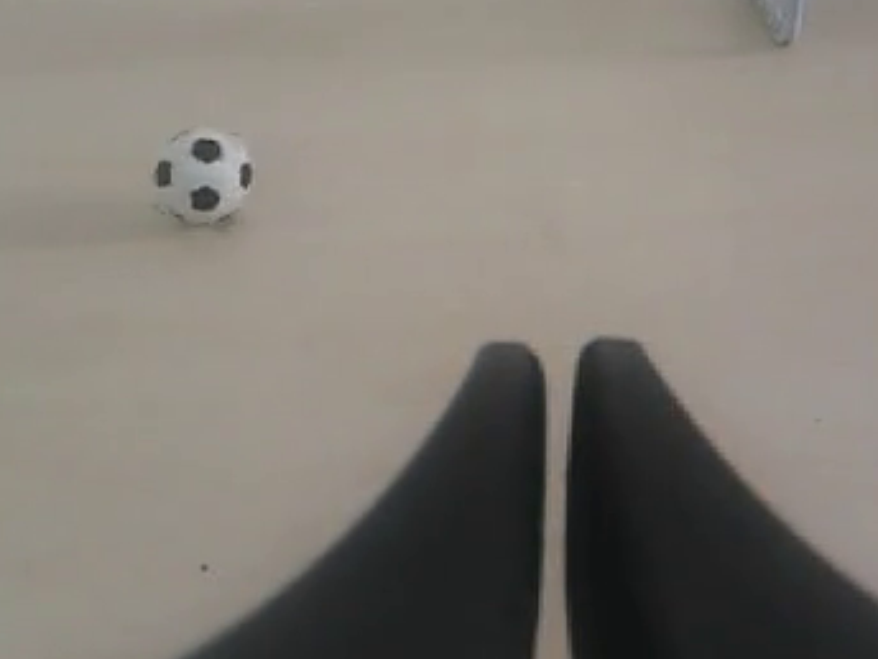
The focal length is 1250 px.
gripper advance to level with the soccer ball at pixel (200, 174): 33.8 cm
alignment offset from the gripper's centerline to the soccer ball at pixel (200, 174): left 13.7 cm; down 9.9 cm
